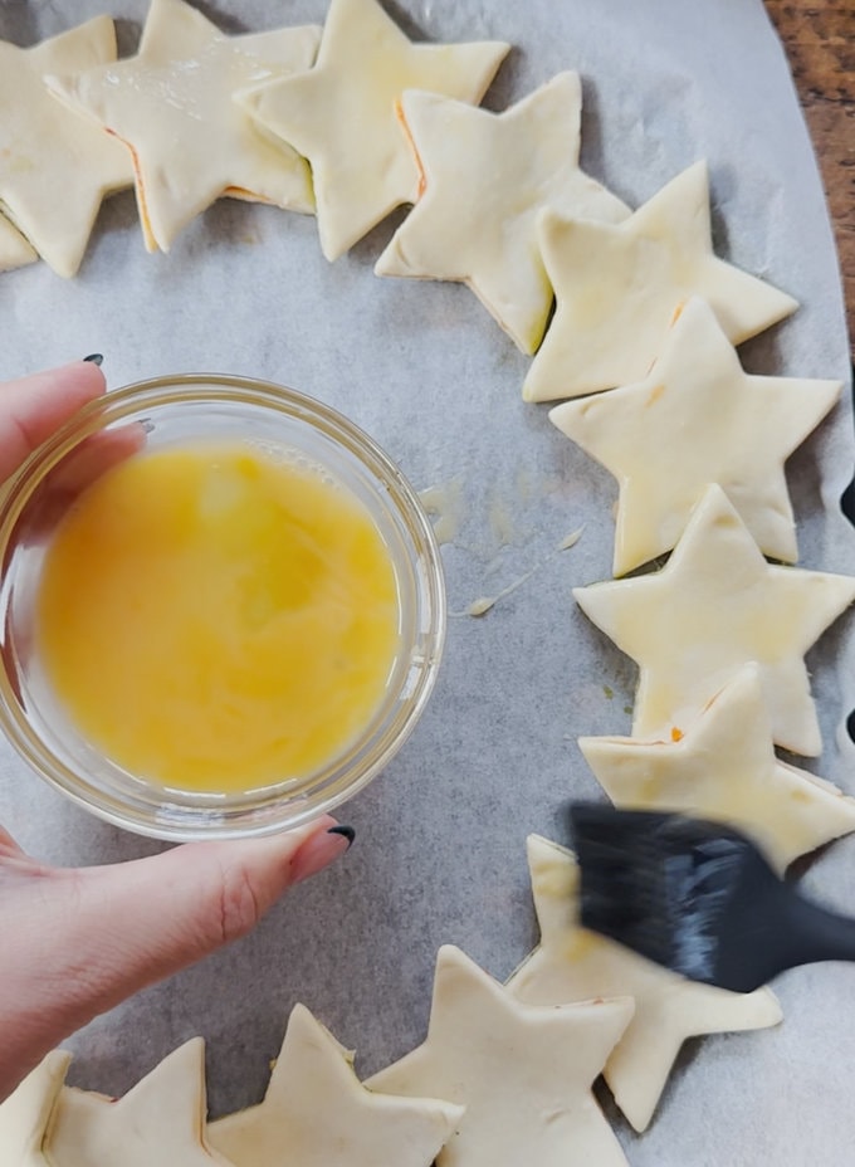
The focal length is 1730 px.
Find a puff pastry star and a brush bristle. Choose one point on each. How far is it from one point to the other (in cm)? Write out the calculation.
Puff pastry star: at (624, 976), depth ≈ 38.9 cm
Brush bristle: at (658, 883), depth ≈ 37.3 cm
Offset in the image plane ≈ 2.4 cm
Depth offset = 38.9 - 37.3 = 1.6 cm
Straight-line distance = √(offset in the image plane² + depth offset²) = √(2.4² + 1.6²) = 2.9 cm
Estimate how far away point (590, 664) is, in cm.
40.2
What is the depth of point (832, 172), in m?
0.40
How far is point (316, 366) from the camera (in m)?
0.41
